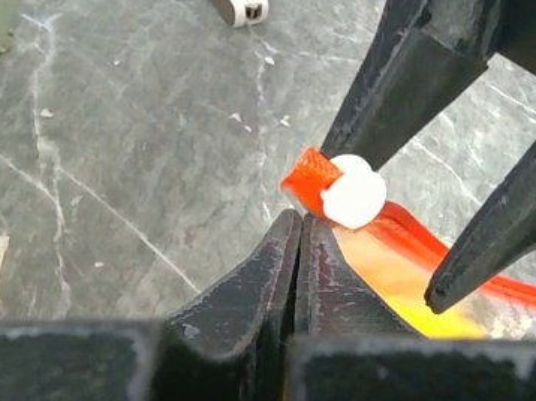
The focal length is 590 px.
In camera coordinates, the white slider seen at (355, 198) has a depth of 13.5 cm.
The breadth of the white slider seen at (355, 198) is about 1.3 cm.
